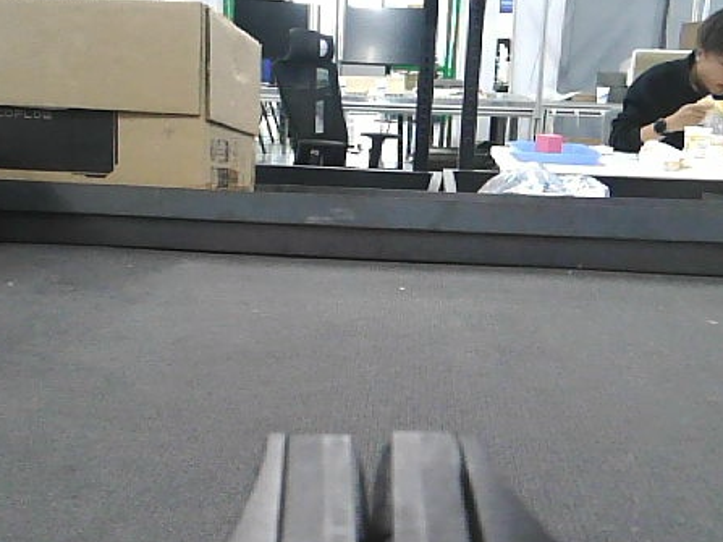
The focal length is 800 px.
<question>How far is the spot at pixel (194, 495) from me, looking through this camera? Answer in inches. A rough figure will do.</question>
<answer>~17in</answer>
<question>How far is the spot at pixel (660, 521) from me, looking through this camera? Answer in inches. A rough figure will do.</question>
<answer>~16in</answer>
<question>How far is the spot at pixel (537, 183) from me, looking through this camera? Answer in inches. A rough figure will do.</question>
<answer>~62in</answer>
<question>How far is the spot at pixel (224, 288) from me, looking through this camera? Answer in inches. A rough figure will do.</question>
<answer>~32in</answer>
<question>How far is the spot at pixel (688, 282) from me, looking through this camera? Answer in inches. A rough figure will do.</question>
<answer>~34in</answer>
